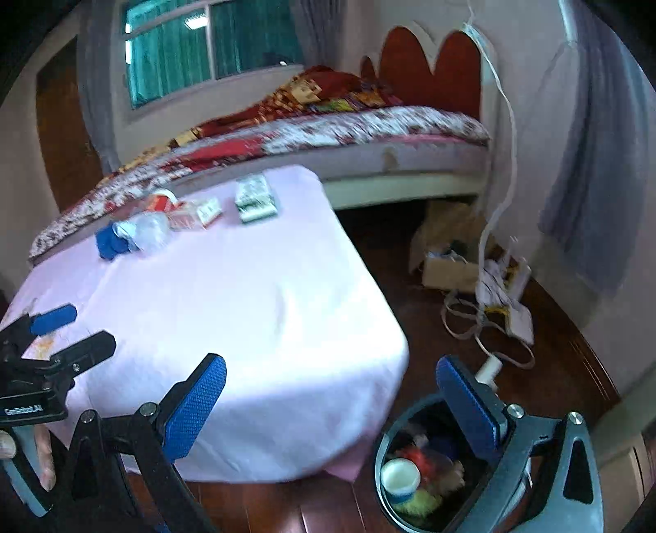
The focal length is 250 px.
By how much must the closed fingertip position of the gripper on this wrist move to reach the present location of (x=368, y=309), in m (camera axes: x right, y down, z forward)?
(0.030, -0.014, 0.077)

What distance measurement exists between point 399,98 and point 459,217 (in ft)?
2.806

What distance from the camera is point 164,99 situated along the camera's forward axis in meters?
1.282

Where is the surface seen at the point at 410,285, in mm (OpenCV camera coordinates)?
(279, 9, 855)

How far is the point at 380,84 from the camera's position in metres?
1.157

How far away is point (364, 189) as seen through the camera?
2.416 feet

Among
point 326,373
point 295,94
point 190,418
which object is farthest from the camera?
point 295,94

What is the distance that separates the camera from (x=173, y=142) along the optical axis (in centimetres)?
108.7

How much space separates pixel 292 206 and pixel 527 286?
87.8cm

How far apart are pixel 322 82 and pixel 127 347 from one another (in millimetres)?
1530

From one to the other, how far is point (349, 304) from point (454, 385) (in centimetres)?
13.2

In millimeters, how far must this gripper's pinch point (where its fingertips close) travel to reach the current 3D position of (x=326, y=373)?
58

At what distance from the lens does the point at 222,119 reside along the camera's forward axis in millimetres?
1289

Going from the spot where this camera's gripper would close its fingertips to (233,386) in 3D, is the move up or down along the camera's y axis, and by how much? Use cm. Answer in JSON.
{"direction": "down", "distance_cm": 4.3}

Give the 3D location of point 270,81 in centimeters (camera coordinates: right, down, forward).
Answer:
(-47.1, -157.9, 147.3)

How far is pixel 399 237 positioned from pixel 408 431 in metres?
0.843

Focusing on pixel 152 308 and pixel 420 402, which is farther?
pixel 420 402

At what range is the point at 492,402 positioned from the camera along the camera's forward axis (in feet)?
0.222

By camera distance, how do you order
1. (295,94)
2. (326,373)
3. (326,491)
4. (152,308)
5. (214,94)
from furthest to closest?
(214,94) > (295,94) > (326,491) > (152,308) > (326,373)

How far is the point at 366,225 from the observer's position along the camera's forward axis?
1.169m

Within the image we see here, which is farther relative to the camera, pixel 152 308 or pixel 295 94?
pixel 295 94

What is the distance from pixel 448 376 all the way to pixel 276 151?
0.655 meters

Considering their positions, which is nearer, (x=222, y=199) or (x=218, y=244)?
(x=218, y=244)

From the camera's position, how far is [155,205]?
14.96 inches

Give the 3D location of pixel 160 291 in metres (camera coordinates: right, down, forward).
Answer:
(-0.211, 0.011, 0.260)

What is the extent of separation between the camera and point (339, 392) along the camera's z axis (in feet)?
0.622

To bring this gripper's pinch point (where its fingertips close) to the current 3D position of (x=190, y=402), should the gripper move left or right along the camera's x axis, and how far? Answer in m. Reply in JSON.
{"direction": "left", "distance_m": 0.052}
